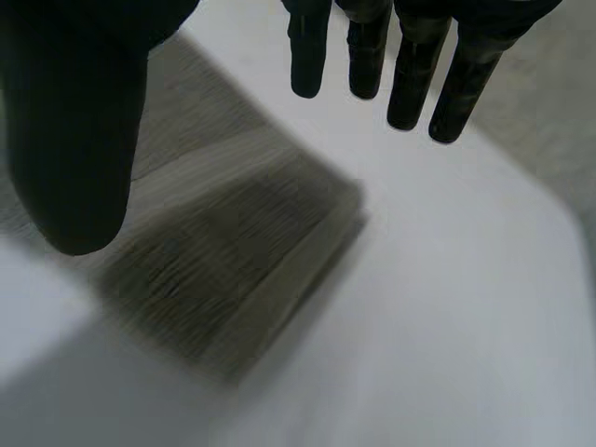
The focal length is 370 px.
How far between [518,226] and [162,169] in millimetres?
420

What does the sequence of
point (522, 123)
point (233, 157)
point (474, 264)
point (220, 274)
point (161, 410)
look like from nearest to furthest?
point (161, 410) → point (220, 274) → point (233, 157) → point (474, 264) → point (522, 123)

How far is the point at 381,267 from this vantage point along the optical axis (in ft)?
0.88

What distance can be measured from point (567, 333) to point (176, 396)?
37.2 centimetres

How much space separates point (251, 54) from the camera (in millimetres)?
375

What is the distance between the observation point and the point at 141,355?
0.542 feet

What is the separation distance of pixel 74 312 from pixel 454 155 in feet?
1.53

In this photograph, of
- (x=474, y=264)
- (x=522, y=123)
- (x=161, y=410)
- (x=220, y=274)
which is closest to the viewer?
(x=161, y=410)

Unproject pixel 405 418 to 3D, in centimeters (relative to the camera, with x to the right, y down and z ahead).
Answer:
(6.1, 10.9, 20.0)

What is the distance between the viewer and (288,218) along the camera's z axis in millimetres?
253

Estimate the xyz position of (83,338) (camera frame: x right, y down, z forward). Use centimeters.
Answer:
(-9.2, 5.2, 15.9)

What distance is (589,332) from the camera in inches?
15.04

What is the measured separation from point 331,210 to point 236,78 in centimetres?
15.3

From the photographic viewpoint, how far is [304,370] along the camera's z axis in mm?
193

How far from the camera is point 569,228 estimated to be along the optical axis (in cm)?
55.2

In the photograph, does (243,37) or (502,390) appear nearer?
(502,390)

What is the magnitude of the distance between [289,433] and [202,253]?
3.99 inches

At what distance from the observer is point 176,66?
0.30 meters

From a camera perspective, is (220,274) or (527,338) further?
(527,338)

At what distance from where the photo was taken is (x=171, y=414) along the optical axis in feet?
0.52

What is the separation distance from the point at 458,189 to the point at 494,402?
243mm

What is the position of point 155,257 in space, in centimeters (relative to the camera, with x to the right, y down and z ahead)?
(-7.3, 1.9, 19.3)

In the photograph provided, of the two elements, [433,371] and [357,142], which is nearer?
[433,371]
